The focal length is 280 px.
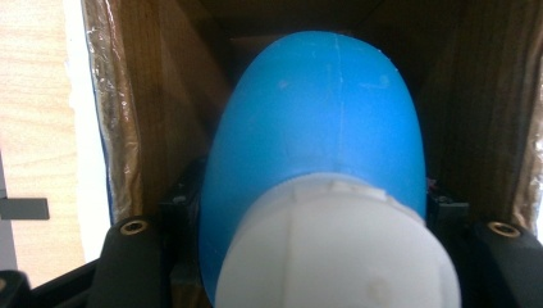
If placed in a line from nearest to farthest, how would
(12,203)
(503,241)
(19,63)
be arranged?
(503,241) → (19,63) → (12,203)

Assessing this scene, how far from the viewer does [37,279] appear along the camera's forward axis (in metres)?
0.270

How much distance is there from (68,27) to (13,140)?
0.380 ft

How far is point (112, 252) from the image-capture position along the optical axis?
6.3 cm

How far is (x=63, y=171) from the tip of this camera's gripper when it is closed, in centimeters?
24.3

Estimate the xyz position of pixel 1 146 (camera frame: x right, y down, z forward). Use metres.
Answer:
(-0.245, -0.007, 0.250)

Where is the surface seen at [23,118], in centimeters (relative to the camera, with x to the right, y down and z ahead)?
(-22.1, -3.2, 24.5)

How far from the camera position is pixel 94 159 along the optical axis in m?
0.239

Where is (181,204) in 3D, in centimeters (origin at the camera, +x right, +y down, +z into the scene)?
(-2.5, 1.4, 7.5)

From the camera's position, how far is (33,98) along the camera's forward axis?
0.794ft

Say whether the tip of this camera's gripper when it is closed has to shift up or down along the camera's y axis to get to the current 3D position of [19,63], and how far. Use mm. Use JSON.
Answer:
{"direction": "up", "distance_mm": 85}

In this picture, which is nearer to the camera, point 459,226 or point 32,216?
point 459,226

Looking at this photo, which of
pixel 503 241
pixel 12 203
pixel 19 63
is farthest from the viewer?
pixel 12 203

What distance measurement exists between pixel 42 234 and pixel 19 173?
6.0 cm

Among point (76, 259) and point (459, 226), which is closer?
point (459, 226)

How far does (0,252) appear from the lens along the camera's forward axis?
267 millimetres

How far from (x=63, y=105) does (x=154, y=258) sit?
0.248m

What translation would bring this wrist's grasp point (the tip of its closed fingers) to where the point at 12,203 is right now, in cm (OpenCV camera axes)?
(-25.2, 3.8, 14.4)

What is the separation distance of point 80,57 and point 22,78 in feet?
0.207

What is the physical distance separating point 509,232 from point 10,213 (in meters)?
0.361

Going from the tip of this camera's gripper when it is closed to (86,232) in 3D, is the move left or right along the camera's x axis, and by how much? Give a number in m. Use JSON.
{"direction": "left", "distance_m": 0.181}

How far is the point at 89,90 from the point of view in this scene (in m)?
0.228

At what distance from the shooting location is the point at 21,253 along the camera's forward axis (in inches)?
10.50

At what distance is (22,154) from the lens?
9.87 inches

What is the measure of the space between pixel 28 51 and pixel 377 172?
301mm

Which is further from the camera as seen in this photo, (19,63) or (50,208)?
(50,208)

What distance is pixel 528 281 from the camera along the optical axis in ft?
0.179
